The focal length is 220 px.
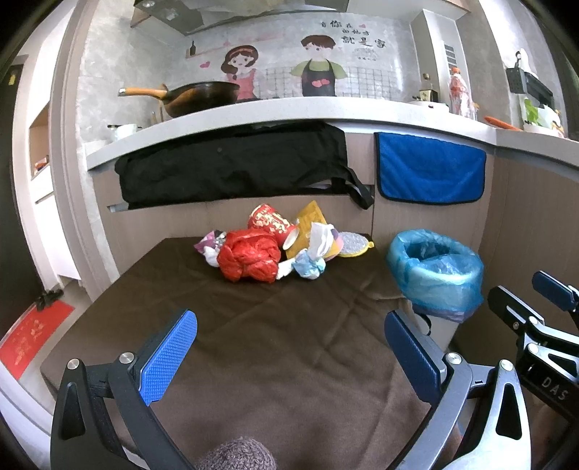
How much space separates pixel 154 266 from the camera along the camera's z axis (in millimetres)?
442

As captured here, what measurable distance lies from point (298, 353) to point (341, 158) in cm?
41.3

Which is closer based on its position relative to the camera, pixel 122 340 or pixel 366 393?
pixel 366 393

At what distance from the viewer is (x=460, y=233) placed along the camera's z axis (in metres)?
0.522

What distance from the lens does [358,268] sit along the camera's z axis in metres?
0.403

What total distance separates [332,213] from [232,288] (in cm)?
30.8

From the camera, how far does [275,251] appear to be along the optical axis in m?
0.381

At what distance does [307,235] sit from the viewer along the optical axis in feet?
1.424

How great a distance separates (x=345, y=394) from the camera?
0.605 ft

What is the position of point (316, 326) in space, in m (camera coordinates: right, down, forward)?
(0.035, 0.109, 0.279)

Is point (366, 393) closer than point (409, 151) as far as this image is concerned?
Yes

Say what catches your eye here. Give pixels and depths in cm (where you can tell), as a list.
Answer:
- pale blue wad [308,266]: 36.8 cm
- red paper cup [272,225]: 40.5 cm
- brown-covered worktop [275,347]: 25.0 cm
- yellow packet [310,221]
- crumpled red plastic bag [252,259]: 36.0 cm
- round yellow-rimmed scrubber [352,244]: 46.7 cm

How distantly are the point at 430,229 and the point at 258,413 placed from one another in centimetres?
58.9

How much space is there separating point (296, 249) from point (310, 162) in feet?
0.691

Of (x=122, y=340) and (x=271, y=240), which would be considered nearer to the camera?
(x=122, y=340)

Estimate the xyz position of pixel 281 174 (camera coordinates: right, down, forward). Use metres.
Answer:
(-0.020, -0.162, 0.506)

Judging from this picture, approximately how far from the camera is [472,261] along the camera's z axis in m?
0.353

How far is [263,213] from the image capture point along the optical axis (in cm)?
41.4
